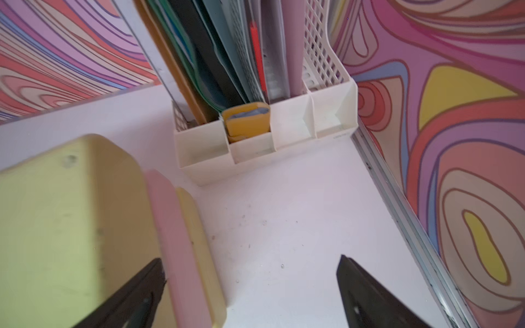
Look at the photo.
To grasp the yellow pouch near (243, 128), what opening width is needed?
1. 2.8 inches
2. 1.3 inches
1. 2.8 inches
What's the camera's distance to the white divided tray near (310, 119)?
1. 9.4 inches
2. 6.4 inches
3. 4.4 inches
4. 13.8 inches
4. 13.8 inches
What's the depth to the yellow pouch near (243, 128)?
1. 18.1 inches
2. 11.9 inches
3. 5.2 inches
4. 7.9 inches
2. 11.9 inches
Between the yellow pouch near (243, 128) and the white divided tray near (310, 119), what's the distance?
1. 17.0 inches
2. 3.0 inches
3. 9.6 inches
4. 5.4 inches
4. 5.4 inches
